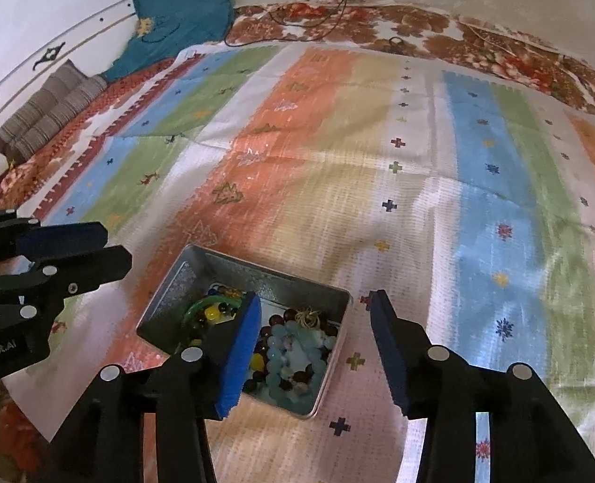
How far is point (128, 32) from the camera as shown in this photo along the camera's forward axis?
75.2 cm

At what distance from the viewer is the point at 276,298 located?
0.243 meters

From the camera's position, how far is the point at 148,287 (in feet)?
0.883

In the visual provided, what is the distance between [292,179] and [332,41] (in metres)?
0.510

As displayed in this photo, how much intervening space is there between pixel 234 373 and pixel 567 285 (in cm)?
35.2

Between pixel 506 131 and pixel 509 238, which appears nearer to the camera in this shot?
pixel 509 238

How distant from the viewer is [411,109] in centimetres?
40.3

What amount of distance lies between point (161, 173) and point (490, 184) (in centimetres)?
44.7

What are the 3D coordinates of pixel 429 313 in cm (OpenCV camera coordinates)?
(11.4, 6.5, 23.0)

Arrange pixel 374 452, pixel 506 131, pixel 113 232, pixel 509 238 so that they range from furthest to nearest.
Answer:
pixel 506 131
pixel 113 232
pixel 509 238
pixel 374 452

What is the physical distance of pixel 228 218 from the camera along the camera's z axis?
1.047ft

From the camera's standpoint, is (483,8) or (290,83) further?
(483,8)

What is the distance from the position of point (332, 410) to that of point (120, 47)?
1242 millimetres

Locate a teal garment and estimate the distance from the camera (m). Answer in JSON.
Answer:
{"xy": [179, 12], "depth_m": 0.680}

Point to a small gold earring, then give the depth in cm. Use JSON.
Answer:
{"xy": [307, 315], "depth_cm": 23.5}

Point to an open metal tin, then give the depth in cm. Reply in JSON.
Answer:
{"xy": [170, 285], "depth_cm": 21.3}

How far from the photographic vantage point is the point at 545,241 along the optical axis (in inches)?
9.88

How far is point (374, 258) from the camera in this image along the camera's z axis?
0.271 m

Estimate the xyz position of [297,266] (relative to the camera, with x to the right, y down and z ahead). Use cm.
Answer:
(0.0, 2.4, 27.9)

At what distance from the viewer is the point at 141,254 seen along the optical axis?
0.960 feet

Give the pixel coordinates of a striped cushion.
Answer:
[46, 106]
